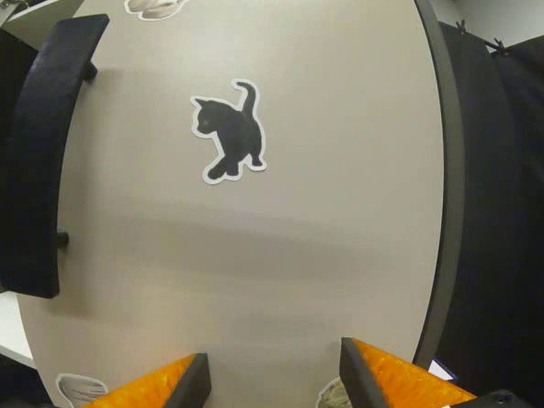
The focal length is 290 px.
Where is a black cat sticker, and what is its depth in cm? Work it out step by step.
Pixel: (229, 125)
Opposite edges: (197, 135), (261, 126)
Span in the image = sqrt((261 - 197)**2 + (135 - 126)**2) = 65 px
Physical span ~ 3.2 cm
Depth = focal length * physical span / span in the image = 290 * 3.2 / 65 = 14.3 cm
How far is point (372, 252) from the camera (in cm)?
15.0
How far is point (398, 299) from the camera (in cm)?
15.6
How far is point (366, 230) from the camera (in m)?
0.15
